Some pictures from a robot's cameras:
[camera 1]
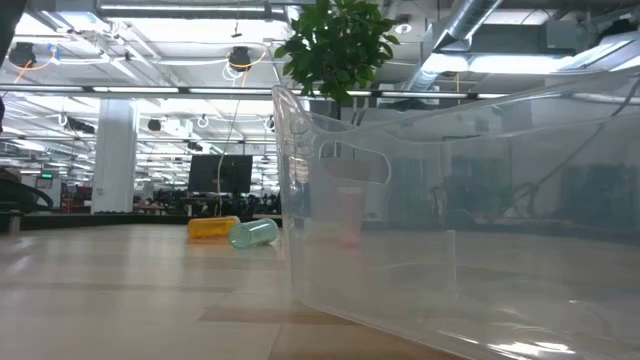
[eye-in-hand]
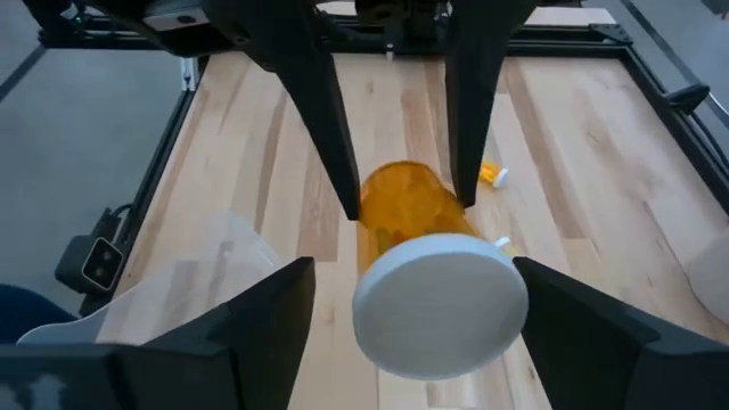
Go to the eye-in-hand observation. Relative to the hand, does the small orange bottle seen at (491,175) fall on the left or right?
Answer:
The answer is right.
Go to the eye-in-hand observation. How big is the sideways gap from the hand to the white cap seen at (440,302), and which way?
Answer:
Close to 0.3 inches to the right.
